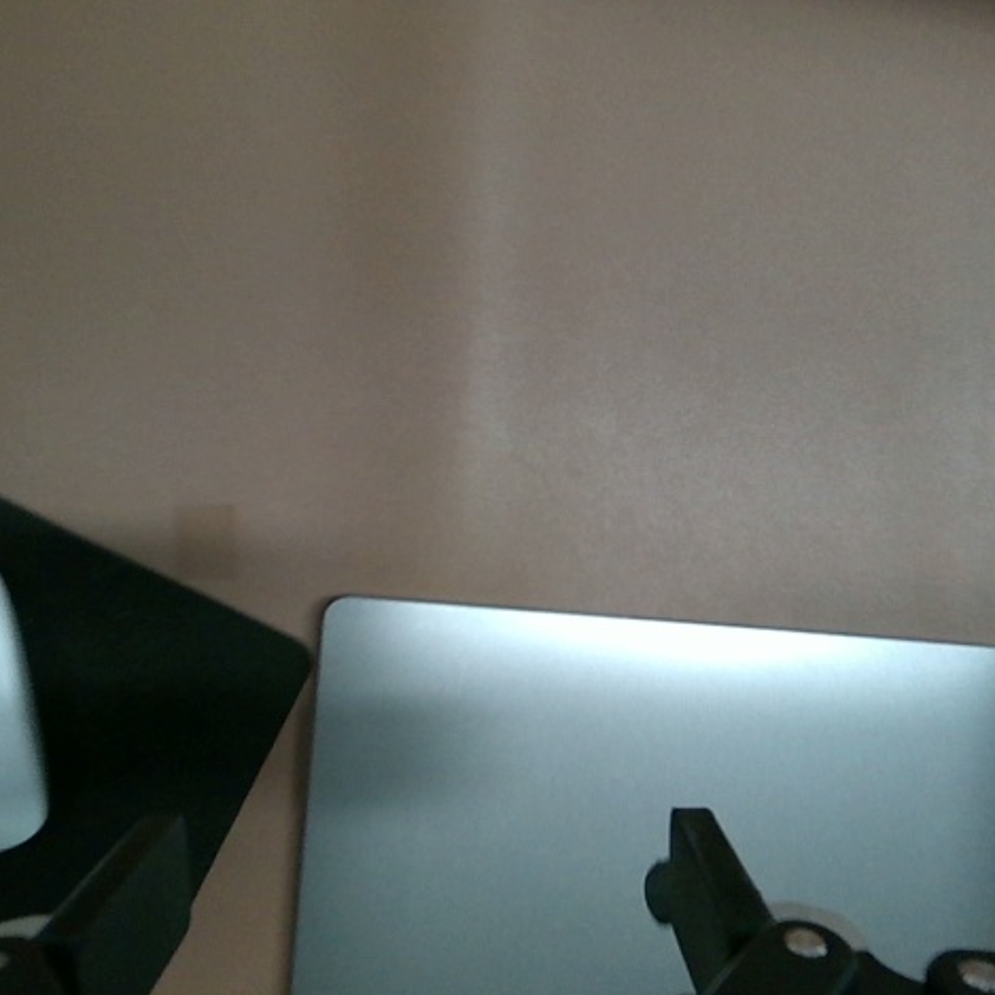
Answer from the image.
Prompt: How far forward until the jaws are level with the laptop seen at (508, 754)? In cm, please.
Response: about 16.2 cm

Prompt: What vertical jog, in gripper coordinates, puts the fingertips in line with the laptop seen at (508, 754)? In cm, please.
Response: down: 4.7 cm

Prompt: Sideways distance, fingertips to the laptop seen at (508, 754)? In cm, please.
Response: right: 2.0 cm

